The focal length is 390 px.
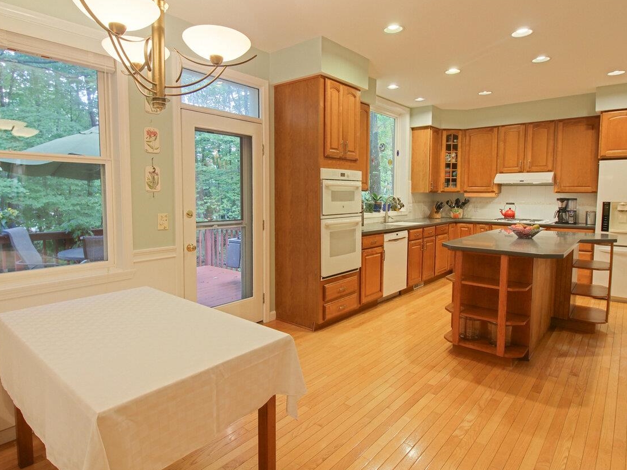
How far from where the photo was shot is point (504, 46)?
3748 mm

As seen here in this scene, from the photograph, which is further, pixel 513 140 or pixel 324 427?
pixel 513 140

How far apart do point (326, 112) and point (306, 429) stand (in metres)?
2.68

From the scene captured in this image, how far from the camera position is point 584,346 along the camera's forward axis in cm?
355

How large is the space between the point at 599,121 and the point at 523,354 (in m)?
4.00

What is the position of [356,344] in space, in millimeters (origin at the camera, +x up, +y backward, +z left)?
(-979, -3472, -378)

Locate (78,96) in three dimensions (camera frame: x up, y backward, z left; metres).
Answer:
(0.96, -2.59, 1.63)

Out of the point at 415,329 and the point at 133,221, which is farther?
the point at 415,329

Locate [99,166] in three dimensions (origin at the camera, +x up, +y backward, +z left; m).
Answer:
(0.50, -2.73, 1.56)

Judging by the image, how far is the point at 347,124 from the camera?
3949 millimetres

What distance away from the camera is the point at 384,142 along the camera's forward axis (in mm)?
6120

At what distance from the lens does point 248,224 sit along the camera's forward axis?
3.80m

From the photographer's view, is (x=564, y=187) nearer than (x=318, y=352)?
No

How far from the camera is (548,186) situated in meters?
6.17

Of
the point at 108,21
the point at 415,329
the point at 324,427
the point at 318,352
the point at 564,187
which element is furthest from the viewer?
the point at 564,187

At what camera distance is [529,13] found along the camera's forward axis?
307 centimetres

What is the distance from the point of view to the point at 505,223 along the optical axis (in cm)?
599

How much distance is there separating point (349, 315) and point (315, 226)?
1.18m

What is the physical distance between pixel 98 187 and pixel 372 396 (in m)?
2.43

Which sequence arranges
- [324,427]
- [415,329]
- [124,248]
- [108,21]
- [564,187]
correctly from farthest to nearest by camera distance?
1. [564,187]
2. [415,329]
3. [124,248]
4. [324,427]
5. [108,21]

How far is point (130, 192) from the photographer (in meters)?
2.76

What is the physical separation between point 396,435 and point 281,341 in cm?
116

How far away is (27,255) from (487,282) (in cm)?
337
